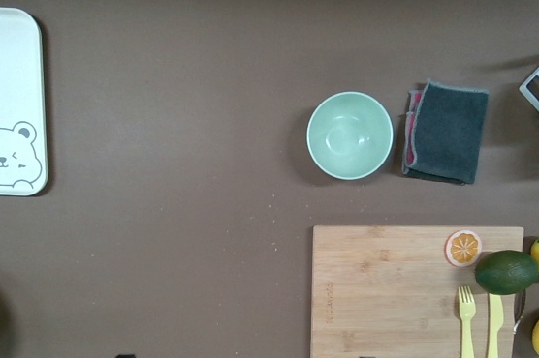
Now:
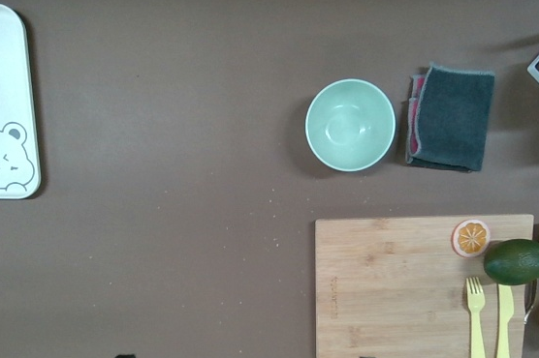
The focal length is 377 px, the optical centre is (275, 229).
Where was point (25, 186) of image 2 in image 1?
[32, 183]
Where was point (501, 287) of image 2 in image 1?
[492, 297]
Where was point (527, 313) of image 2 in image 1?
[517, 323]
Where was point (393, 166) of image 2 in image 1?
[389, 177]
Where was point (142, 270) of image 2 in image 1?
[143, 270]
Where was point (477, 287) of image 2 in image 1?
[468, 296]
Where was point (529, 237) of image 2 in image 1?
[519, 249]
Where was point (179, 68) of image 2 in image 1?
[187, 75]
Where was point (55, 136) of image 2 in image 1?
[64, 137]
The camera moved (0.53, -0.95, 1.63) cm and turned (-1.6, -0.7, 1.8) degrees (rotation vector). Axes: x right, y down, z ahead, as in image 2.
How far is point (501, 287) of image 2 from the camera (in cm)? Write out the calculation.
In image 1: (492, 297)
Lens distortion: small
With the camera's turn undone = (492, 297) rotated by (1.6, 0.7, -1.8) degrees = (499, 280)
Disparity in y = 280 − 287 = -7 px, too small to triangulate
Depth ≈ 57.2 cm
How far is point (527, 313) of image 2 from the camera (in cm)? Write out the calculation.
In image 1: (517, 323)
Lens distortion: small
With the camera's turn undone = (517, 323) rotated by (1.6, 0.7, -1.8) degrees = (525, 305)
Disparity in y = 305 − 313 = -8 px, too small to triangulate
Depth ≈ 58.9 cm
